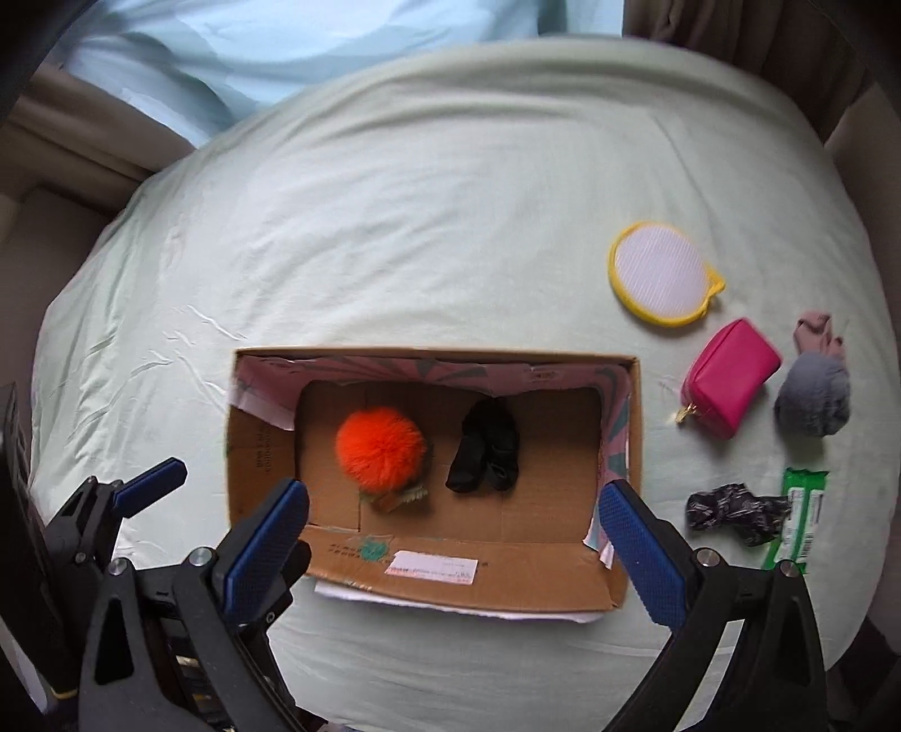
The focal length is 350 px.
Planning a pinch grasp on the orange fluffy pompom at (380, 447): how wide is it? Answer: 6.2 cm.
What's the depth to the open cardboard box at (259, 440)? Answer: 25.3 cm.
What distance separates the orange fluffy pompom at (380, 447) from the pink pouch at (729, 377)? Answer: 26.9 cm.
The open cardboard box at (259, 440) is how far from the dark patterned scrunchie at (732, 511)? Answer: 38.5 cm.
